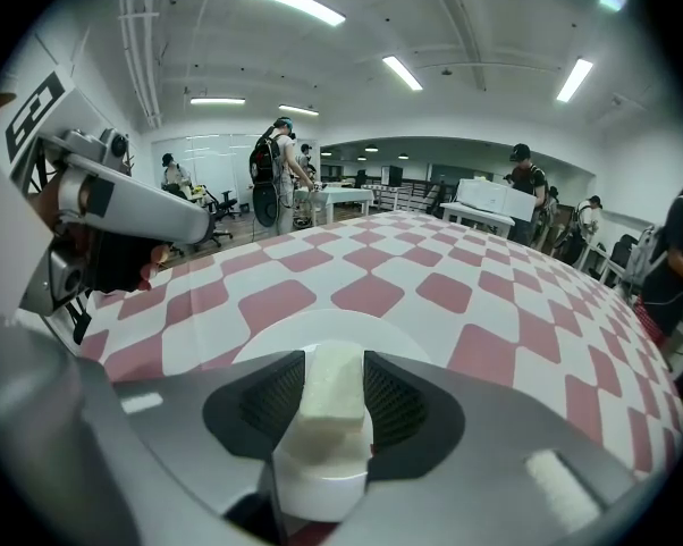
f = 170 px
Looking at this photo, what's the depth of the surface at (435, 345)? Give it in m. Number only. 0.141
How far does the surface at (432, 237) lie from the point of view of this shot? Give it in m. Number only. 0.416
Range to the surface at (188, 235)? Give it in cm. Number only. 8.6
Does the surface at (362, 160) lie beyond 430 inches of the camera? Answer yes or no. No.
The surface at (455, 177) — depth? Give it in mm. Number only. 4379
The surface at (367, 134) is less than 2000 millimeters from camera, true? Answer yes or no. No.
